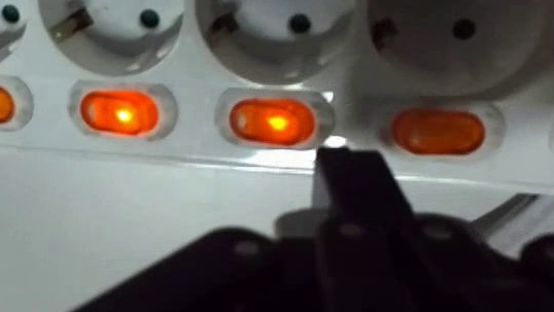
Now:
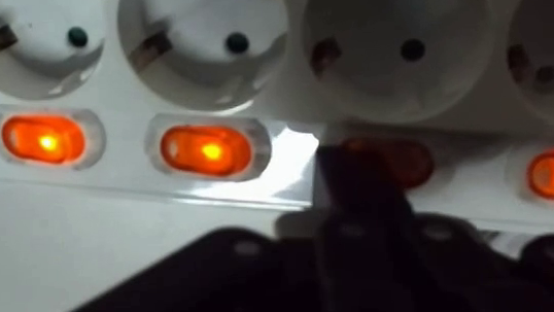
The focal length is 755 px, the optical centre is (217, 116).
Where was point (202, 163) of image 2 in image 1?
[268, 133]
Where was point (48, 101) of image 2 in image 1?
[126, 77]
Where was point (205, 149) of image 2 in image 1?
[272, 121]
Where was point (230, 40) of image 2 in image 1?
[293, 21]
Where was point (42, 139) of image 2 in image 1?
[119, 112]
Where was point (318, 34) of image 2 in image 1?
[376, 15]
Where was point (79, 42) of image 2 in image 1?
[151, 23]
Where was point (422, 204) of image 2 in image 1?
[473, 170]
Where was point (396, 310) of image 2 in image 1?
on the gripper
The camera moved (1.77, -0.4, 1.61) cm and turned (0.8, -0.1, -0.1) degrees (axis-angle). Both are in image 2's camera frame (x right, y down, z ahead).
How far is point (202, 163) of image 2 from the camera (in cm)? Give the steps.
In image 1: (268, 133)
Lens distortion: small
Without the rotation = (268, 133) rotated by (-0.8, 0.1, 0.1) degrees = (269, 144)
Shift in x = 269 - 202 = 67 px
Pixels from centre = 269 - 217 = 52 px
Depth = (focal length · move right - pixels from centre · move ahead) / shift = (755 · 1.77 - 52 · 1.61) / 67 = (1336.35 - 83.72) / 67 = 1252.63 / 67 = 18.7 cm
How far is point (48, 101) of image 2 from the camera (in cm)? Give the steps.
In image 1: (126, 77)
Lens distortion: small
Without the rotation = (126, 77) rotated by (-0.8, 0.1, 0.1) degrees = (127, 87)
Shift in x = 127 - 48 = 79 px
Pixels from centre = 127 - 217 = -90 px
Depth = (focal length · move right - pixels from centre · move ahead) / shift = (755 · 1.77 - (-90) · 1.61) / 79 = (1336.35 - (-144.9)) / 79 = 1481.25 / 79 = 18.8 cm
